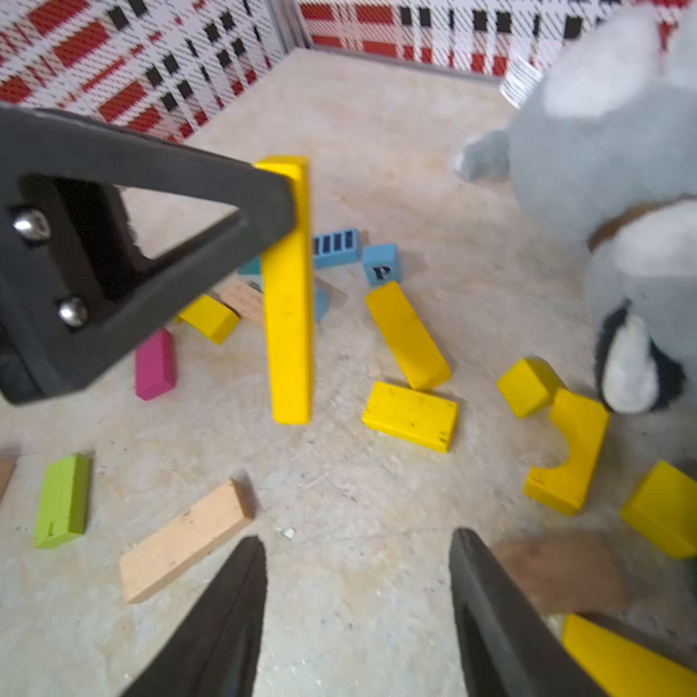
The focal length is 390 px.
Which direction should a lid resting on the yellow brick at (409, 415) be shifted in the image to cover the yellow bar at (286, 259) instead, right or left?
Left.

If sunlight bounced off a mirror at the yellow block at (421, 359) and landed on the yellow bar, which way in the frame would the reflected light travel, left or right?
Left.

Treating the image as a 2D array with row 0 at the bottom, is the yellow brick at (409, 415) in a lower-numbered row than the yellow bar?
Yes.

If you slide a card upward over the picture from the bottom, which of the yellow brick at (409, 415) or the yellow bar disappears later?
The yellow bar.

